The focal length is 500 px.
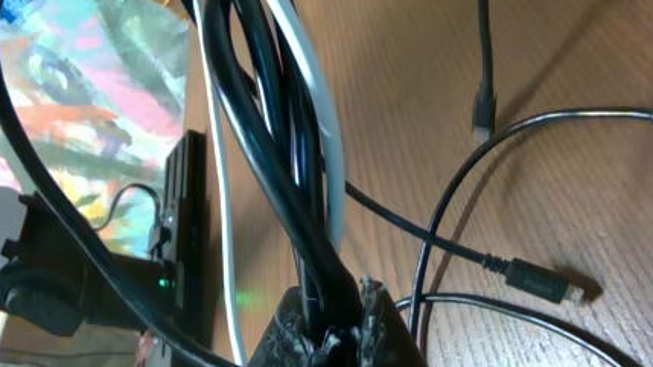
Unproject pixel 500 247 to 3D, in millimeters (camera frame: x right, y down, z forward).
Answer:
(78, 29, 224)

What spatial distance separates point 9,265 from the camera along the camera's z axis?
0.36m

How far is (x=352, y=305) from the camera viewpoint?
0.301ft

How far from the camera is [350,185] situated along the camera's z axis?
32.3 cm

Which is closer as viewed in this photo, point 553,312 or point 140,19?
point 553,312

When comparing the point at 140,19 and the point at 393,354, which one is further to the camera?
the point at 140,19

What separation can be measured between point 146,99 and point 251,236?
709 mm

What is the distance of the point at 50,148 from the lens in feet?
3.50

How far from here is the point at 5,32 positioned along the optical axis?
33.27 inches

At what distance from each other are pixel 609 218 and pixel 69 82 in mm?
999

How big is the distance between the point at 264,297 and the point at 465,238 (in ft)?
0.60

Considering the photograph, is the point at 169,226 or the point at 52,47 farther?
the point at 52,47

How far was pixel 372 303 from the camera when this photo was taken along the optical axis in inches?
3.33

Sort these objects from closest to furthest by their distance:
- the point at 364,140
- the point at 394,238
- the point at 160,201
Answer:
the point at 394,238 < the point at 364,140 < the point at 160,201

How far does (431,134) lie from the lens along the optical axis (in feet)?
0.92

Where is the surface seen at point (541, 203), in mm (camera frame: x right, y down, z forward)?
(93, 8, 214)

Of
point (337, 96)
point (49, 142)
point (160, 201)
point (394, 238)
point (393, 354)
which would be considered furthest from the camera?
point (49, 142)

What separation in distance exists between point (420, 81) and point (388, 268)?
11.5 centimetres

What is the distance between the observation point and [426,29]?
1.026 feet

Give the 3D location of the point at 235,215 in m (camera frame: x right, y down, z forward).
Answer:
(-0.083, 0.029, 0.454)

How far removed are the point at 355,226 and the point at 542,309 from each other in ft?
0.43

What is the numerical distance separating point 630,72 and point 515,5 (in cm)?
8.2

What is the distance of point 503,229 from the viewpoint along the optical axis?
0.23 metres
